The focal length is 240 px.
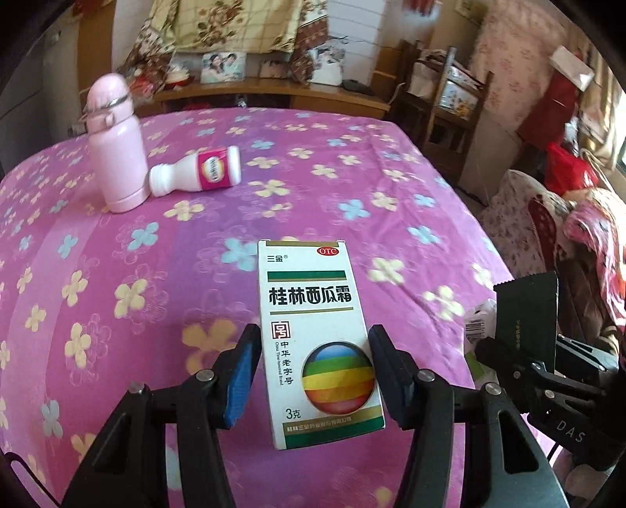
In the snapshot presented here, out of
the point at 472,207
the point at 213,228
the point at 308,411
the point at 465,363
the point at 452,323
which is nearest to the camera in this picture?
the point at 308,411

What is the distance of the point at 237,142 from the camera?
0.361 m

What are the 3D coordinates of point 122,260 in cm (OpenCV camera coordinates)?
(-18.9, -0.9, 18.4)

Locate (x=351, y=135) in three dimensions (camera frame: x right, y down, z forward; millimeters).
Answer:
(87, -294, 465)

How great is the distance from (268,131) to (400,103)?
4.344ft

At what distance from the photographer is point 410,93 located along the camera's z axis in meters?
1.103

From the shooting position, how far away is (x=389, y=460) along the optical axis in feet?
0.400

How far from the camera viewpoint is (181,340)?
6.10 inches

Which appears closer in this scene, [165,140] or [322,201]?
[322,201]

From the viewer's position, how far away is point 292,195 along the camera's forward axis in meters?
0.281

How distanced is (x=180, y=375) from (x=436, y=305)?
23.0 centimetres

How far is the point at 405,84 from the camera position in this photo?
3.700 feet

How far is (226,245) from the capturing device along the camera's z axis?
8.57 inches

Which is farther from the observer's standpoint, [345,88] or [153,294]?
[345,88]

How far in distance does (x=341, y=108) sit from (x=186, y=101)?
87.4cm

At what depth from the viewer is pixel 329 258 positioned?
0.128 metres

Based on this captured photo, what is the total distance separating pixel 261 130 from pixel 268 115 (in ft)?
0.388

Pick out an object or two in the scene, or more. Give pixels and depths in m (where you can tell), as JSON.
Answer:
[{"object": "white medicine box", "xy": [321, 340], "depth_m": 0.103}, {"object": "pink flowered cloth", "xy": [352, 195], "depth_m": 0.303}, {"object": "wrapper", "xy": [526, 313]}, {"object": "pink flask", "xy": [116, 156]}, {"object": "white pill bottle", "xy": [196, 176], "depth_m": 0.232}]
